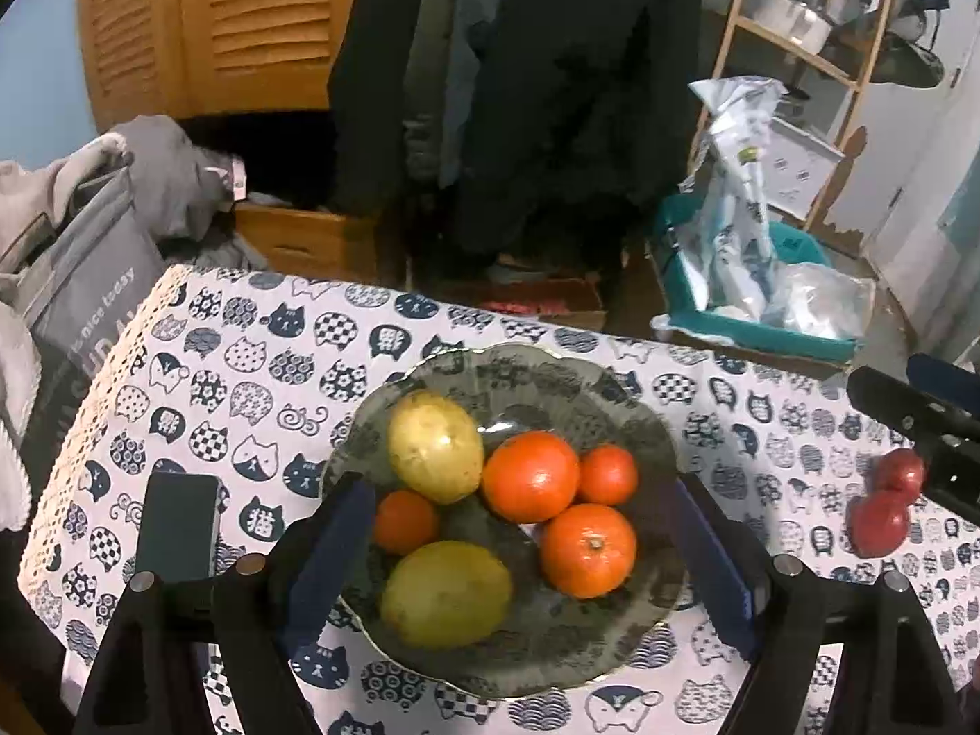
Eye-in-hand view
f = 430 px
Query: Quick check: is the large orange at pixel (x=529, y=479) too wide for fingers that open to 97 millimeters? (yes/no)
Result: no
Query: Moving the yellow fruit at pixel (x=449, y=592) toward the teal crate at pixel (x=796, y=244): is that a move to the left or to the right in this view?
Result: right
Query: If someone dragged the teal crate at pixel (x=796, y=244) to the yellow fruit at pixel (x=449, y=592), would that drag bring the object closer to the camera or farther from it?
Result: closer
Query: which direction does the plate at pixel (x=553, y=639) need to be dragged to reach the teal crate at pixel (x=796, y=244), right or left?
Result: right
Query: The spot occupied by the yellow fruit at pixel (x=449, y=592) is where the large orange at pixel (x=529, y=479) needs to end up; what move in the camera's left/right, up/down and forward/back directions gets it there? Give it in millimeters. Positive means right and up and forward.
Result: -44, -51, -51
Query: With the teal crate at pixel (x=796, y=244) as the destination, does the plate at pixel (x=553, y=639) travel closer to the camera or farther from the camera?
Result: farther
